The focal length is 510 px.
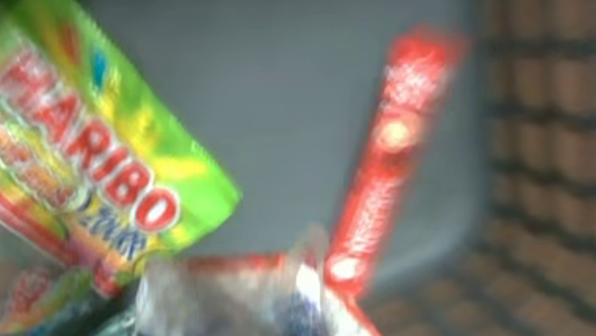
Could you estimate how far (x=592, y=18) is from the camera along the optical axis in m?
0.223

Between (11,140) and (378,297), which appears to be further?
(378,297)

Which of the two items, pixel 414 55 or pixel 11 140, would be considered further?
pixel 414 55

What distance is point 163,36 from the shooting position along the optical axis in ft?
0.740

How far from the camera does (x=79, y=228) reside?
0.222 m

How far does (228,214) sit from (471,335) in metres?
0.142

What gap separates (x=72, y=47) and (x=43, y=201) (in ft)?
0.219

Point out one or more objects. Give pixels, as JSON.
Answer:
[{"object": "packet", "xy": [247, 305]}]

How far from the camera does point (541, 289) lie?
274 mm

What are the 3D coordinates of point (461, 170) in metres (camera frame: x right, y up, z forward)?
(0.090, -0.002, 0.295)

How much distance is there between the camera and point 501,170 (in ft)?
0.969

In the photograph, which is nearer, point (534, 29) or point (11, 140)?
point (11, 140)

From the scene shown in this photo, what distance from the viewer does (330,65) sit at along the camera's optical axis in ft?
0.836

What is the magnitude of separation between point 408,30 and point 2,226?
0.687ft

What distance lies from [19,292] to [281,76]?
158 millimetres

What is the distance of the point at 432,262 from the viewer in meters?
0.307

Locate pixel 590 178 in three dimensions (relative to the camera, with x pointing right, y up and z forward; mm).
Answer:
(135, -5, 250)

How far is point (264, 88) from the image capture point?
24.8cm
